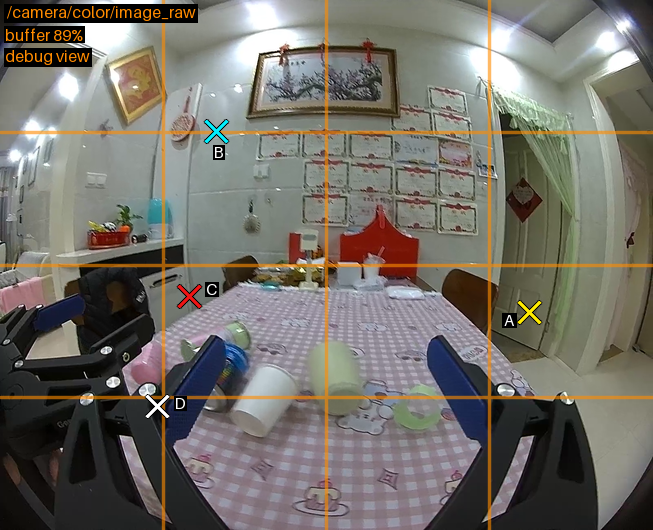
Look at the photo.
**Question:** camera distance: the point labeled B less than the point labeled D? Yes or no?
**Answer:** No.

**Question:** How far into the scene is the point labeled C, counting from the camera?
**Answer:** About 1.65 m.

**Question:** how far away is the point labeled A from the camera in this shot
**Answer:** About 1.76 m.

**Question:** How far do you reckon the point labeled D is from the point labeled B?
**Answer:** About 1.85 m.

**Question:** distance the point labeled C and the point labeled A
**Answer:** About 2.92 m.

